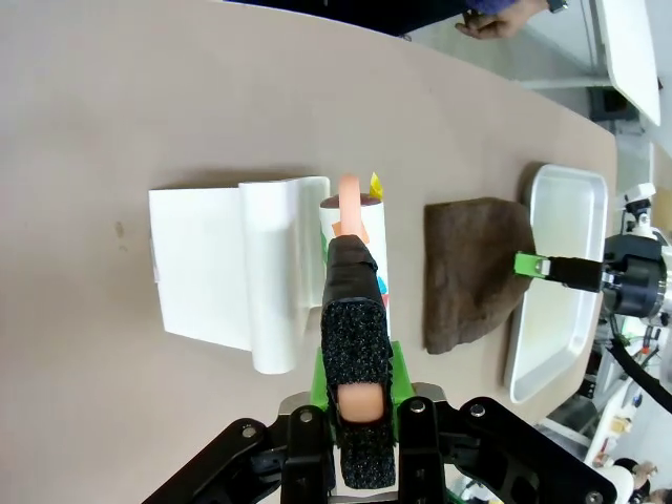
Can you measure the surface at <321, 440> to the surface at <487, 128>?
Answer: approximately 0.413 metres
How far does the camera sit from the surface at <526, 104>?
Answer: approximately 0.439 metres
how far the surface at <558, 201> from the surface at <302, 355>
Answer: approximately 0.461 metres
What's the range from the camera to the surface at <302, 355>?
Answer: approximately 0.329 metres
